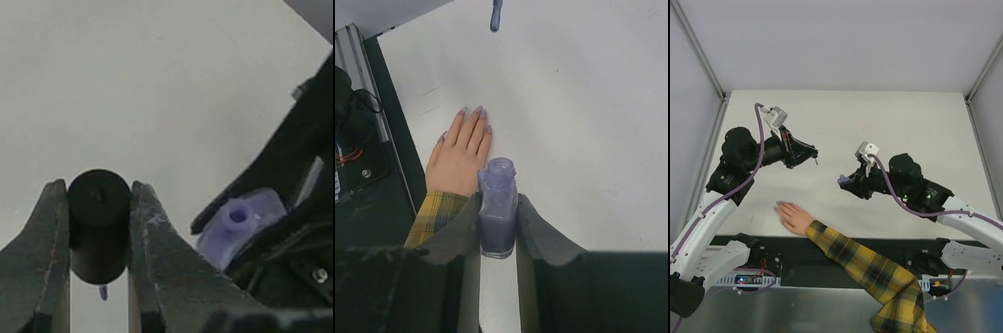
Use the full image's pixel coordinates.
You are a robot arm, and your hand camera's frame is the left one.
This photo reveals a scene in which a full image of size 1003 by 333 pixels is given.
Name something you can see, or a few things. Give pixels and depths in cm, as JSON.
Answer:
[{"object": "black cap", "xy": [98, 218], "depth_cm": 12.9}, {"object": "bottle", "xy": [237, 223], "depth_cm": 24.4}]

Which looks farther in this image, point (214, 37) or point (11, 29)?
point (214, 37)

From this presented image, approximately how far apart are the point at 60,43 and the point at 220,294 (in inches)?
20.16

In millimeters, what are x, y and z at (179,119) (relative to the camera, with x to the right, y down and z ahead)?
(12, -47, 603)

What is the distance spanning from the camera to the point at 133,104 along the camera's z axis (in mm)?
581

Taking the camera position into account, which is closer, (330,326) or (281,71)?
(330,326)

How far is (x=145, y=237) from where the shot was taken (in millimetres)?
108

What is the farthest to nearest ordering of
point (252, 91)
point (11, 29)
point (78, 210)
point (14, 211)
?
point (252, 91), point (11, 29), point (14, 211), point (78, 210)

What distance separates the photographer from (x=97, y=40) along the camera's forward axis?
0.592 m

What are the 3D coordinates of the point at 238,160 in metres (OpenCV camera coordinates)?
(0.073, -0.006, 0.621)

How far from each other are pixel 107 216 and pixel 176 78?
0.508 meters

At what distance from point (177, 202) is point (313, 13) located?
1.399 feet

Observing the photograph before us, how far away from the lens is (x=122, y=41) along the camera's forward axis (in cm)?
61.0

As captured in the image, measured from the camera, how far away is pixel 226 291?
8.6cm

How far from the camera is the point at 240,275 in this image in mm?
259

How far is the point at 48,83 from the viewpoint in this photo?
53.9cm

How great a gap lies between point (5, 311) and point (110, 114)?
0.492 meters

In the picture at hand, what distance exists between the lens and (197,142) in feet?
1.980
